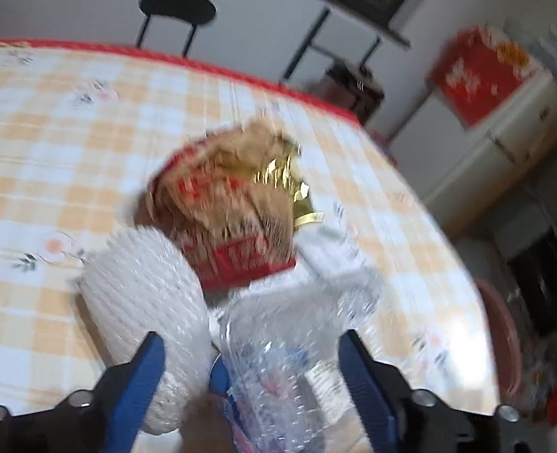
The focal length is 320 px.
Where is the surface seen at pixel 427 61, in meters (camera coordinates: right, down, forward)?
(0.883, -0.984, 1.517)

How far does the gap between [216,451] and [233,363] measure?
8.1 cm

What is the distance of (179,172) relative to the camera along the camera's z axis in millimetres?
231

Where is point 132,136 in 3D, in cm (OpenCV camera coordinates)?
(-15.8, -10.2, 31.1)

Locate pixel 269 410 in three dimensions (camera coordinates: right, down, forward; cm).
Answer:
(-0.3, 9.8, 14.8)

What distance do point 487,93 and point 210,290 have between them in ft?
5.547

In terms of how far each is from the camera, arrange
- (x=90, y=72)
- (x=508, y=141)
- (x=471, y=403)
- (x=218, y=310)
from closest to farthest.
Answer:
(x=218, y=310) → (x=471, y=403) → (x=90, y=72) → (x=508, y=141)

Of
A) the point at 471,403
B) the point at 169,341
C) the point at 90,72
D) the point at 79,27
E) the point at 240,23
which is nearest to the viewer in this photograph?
the point at 169,341

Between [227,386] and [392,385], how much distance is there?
0.347 feet

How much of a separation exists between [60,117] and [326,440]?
0.397 meters

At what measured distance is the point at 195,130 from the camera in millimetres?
365

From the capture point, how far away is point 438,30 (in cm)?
134.3

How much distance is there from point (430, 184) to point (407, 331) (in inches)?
58.28

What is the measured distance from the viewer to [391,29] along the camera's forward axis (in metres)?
1.360

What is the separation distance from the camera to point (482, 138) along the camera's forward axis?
51.16 inches

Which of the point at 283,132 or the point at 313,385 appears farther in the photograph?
the point at 283,132

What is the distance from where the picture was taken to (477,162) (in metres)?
1.377

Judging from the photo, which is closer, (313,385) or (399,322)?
(313,385)

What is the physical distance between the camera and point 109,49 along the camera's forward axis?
16.06 inches

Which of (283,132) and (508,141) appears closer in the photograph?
(283,132)

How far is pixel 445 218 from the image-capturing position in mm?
1823

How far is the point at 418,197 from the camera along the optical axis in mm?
1655

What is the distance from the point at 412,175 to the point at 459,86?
0.600m
